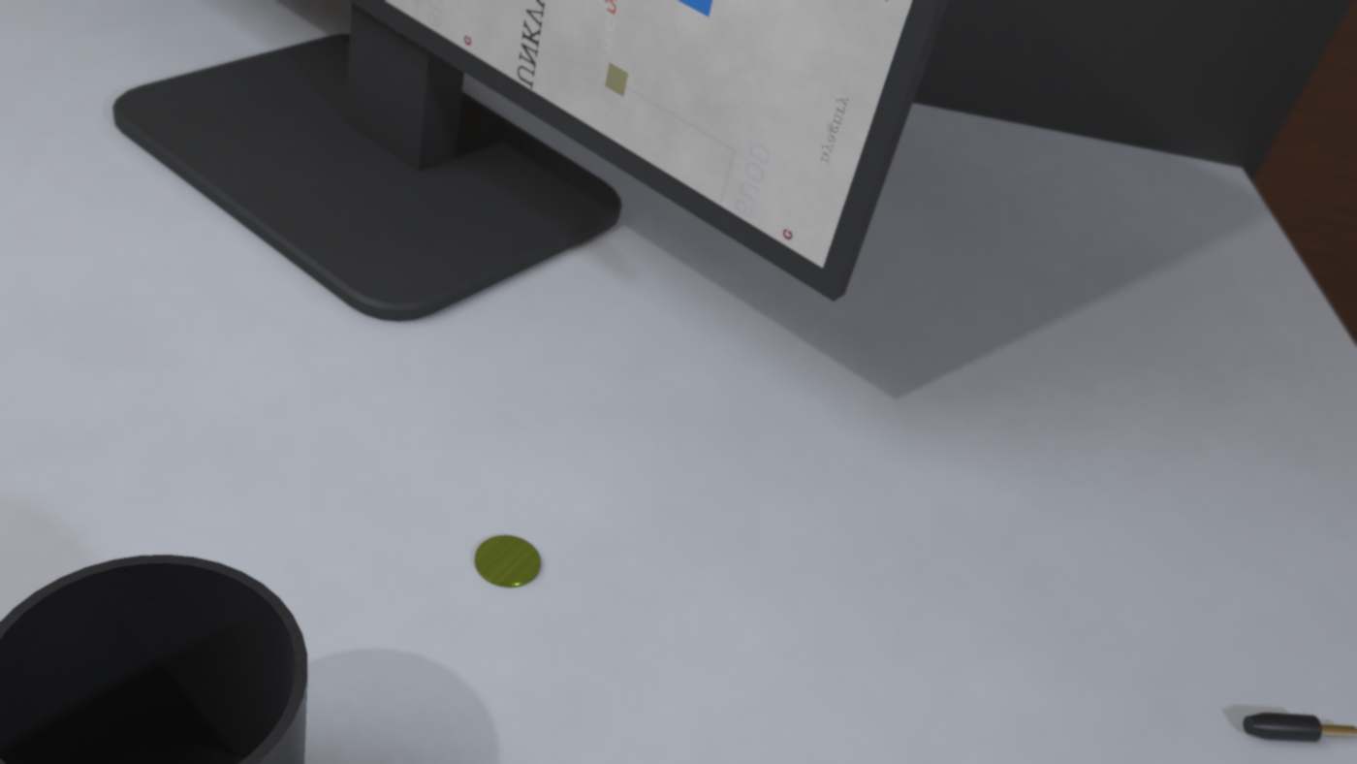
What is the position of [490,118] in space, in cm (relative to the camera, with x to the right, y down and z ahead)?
(-10.2, -14.3, 70.3)

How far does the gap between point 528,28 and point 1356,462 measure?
0.450 meters

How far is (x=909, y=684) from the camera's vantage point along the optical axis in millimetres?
473

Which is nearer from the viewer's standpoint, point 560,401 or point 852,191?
point 852,191

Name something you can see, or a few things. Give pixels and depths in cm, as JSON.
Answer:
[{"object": "plug", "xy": [1292, 727], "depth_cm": 48.3}, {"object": "coin", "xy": [507, 561], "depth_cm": 47.6}]

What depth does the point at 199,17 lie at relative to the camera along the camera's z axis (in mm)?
743

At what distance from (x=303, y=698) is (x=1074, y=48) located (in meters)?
0.678

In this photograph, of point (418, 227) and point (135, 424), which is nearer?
point (135, 424)

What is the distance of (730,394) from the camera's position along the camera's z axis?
58.0 cm

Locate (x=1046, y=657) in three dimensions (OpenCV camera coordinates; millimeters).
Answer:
(141, 106, 497)

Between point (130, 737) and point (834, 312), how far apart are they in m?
0.383

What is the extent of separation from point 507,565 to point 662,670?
0.227 ft

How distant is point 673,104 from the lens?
513 mm

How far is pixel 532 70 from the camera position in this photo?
55.5cm

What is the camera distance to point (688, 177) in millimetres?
523

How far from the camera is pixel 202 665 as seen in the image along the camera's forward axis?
0.368 meters

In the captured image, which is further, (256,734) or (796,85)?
(796,85)

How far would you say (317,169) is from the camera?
0.632m
